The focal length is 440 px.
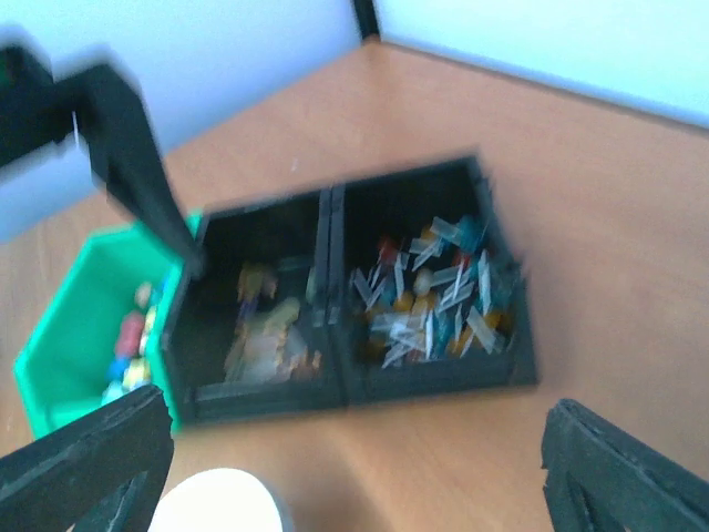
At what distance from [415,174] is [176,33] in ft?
1.670

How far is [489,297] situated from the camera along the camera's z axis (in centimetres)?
32.4

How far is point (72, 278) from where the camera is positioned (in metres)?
0.372

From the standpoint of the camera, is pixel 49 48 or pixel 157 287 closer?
pixel 157 287

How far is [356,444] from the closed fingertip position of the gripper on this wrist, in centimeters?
21.8

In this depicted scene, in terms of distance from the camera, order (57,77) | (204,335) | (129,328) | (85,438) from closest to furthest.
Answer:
(85,438)
(57,77)
(204,335)
(129,328)

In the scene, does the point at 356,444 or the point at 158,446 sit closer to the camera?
the point at 158,446

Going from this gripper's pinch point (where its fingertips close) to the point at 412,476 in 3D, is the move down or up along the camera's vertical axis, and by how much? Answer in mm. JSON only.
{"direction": "down", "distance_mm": 99}

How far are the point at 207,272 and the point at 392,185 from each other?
169 mm

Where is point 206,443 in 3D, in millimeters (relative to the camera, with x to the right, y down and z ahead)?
(-111, 134, 323)

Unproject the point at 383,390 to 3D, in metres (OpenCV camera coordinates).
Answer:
(0.018, 0.080, 0.276)

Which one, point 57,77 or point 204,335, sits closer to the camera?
point 57,77

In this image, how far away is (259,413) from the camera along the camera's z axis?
29.1cm

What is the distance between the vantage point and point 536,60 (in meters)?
0.557

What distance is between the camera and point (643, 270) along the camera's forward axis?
32.5cm

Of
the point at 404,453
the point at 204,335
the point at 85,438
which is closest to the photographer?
the point at 85,438

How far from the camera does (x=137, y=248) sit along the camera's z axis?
0.408m

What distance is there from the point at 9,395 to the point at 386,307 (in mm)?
370

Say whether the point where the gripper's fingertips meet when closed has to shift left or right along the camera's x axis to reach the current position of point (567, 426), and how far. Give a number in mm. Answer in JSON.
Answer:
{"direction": "right", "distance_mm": 41}

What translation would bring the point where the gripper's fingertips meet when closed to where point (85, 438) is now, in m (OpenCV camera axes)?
(-0.045, -0.005, -0.025)

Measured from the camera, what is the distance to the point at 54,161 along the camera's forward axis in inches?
25.21

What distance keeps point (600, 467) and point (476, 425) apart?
0.732 feet

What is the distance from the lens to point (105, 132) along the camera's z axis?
0.546 ft

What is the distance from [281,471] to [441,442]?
0.110m

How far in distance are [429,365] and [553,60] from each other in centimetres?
45.9

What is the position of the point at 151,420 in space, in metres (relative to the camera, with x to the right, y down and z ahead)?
(-0.041, 0.031, 0.086)

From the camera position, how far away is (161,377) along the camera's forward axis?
11.71 inches
